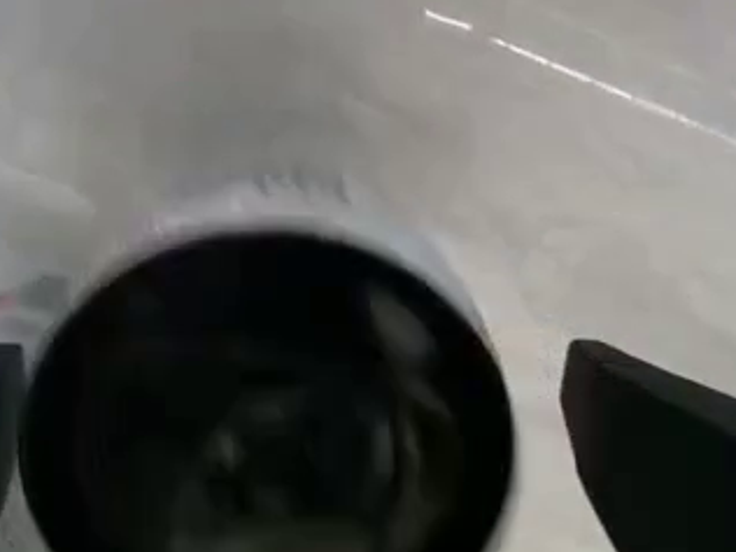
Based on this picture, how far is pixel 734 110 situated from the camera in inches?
9.70

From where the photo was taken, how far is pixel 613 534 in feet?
0.335

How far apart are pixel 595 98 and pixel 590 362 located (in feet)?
0.510

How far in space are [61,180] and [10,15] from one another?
0.173 ft

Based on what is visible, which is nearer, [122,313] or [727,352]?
[122,313]

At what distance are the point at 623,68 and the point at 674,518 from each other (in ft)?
0.587

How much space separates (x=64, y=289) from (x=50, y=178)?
1.47 inches

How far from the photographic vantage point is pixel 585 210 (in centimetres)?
24.9

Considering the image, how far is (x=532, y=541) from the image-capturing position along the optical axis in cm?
28.0

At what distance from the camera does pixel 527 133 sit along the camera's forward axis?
0.792 ft

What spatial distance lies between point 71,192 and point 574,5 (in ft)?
0.536

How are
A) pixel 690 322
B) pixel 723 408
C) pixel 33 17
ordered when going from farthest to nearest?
1. pixel 690 322
2. pixel 33 17
3. pixel 723 408

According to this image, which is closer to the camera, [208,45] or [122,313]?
[122,313]

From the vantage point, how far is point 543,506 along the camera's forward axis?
0.906 ft

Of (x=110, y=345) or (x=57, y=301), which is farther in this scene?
(x=57, y=301)

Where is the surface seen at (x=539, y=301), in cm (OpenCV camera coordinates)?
(5.3, 0.8, 25.6)

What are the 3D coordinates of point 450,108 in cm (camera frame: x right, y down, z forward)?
(2.4, -5.1, 23.7)

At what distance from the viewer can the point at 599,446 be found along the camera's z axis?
103 millimetres

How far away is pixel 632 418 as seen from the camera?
96 millimetres

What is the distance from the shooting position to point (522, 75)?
237 mm

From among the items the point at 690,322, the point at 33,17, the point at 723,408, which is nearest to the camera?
the point at 723,408

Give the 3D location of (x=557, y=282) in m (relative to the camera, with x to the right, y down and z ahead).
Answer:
(0.059, 0.002, 0.255)

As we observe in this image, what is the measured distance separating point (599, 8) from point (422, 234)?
0.275 ft
